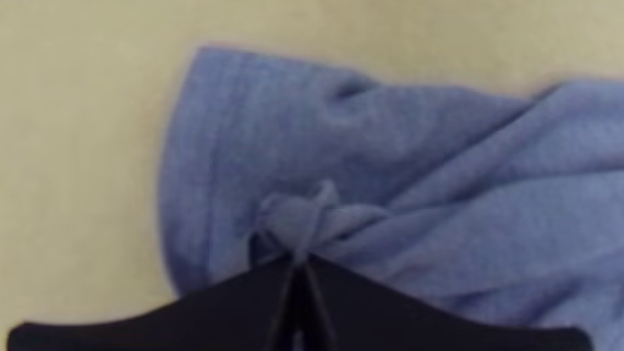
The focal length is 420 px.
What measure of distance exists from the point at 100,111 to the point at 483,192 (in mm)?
164

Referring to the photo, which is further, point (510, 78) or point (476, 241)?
point (510, 78)

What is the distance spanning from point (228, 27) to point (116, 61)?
0.053 metres

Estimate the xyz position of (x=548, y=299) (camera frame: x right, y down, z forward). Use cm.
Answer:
(10.3, 5.4, 15.7)

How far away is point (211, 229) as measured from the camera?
148mm

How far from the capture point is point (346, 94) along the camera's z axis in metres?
0.157

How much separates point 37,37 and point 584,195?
0.879 feet

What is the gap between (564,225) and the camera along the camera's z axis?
0.158 meters

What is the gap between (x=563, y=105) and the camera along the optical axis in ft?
0.535

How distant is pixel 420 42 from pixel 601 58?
0.379 feet

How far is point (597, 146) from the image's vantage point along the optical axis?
0.538 ft

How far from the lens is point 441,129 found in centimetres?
15.5

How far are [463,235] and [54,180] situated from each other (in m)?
0.171

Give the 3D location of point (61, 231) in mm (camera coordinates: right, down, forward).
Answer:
(-107, 25, 157)

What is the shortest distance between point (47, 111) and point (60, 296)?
8.3cm

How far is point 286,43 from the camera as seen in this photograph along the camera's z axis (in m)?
0.177

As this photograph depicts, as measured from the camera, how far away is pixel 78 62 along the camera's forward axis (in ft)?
0.552

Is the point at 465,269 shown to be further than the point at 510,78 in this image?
No

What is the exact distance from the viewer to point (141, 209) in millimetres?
162

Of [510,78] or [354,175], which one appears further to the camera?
[510,78]

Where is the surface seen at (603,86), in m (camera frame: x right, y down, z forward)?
(0.145, -0.042, 0.170)
